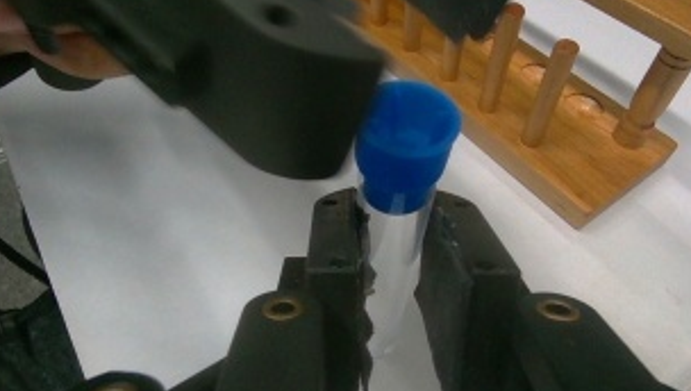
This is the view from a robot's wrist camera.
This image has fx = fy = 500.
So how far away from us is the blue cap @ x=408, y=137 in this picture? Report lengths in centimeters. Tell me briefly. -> Estimated at 6.7 cm.
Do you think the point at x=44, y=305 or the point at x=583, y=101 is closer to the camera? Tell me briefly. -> The point at x=583, y=101 is nearer the lens.
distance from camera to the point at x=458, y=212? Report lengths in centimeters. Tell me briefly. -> I'd say 9.4 cm.
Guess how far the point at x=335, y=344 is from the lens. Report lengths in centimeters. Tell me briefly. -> About 7.7 cm from the camera.
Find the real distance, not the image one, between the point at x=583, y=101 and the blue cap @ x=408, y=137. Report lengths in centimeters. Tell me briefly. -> ~22.6 cm
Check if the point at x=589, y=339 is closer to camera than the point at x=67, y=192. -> Yes.
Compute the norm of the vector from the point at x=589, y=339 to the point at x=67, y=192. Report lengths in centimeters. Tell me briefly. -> 26.1 cm
